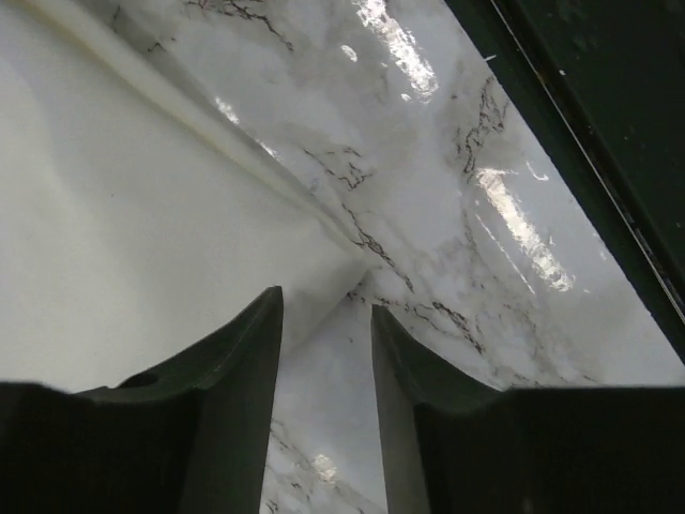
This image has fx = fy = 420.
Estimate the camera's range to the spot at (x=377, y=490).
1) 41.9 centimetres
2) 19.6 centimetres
2
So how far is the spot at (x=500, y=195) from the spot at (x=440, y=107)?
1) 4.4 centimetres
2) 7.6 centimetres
1
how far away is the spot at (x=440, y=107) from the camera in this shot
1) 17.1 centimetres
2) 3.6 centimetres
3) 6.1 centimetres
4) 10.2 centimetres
1
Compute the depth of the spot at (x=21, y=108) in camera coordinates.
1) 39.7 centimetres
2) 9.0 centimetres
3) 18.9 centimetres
3
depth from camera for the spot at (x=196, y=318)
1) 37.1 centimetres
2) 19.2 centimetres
2
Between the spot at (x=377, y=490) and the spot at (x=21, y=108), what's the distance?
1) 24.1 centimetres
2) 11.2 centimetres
1
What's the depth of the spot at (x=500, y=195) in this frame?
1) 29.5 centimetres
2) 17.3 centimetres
2
